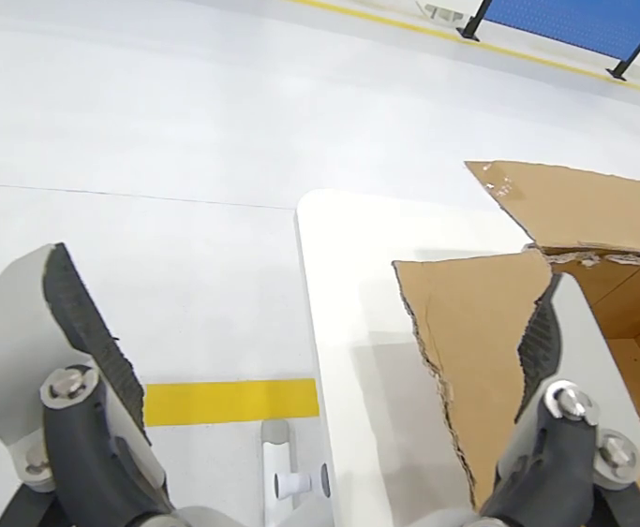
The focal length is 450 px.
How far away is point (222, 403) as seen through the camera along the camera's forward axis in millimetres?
1047

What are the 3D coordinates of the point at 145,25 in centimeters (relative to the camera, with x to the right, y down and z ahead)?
(-78.4, -106.8, 197.7)

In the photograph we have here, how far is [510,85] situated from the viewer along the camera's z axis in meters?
2.67

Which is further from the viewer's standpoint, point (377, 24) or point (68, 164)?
point (377, 24)

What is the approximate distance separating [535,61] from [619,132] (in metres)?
0.79

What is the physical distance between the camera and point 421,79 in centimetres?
239.7

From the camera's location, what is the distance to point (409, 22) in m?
2.85

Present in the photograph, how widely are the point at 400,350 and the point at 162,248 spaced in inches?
39.02

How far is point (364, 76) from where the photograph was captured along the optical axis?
2238 mm

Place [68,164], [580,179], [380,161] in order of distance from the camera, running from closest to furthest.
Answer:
[580,179] → [68,164] → [380,161]

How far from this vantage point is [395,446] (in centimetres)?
37.1

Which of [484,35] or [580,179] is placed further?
[484,35]

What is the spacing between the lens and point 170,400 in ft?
3.34

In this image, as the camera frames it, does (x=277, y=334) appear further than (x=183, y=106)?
No

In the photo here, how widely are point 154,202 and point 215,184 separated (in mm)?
214

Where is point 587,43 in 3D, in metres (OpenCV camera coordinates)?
(1.848, -1.525, 3.004)

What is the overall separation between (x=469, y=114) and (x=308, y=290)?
2.16 meters

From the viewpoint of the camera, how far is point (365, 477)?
34.7 cm

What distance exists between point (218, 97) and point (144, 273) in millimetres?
908

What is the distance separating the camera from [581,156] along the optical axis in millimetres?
2360

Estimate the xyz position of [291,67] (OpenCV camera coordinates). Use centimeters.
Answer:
(-13.3, -92.3, 210.0)

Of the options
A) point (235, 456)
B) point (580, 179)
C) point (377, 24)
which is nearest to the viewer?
point (580, 179)

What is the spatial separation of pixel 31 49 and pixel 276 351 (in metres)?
1.51
